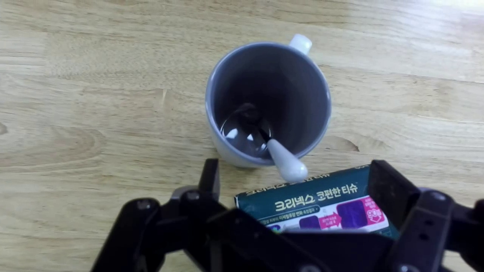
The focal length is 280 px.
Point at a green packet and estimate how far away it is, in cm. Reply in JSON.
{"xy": [326, 202], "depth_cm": 27.1}
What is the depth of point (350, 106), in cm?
32.6
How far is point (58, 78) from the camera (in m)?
0.292
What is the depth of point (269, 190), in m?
0.276
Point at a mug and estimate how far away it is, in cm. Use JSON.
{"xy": [266, 76], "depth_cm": 22.9}
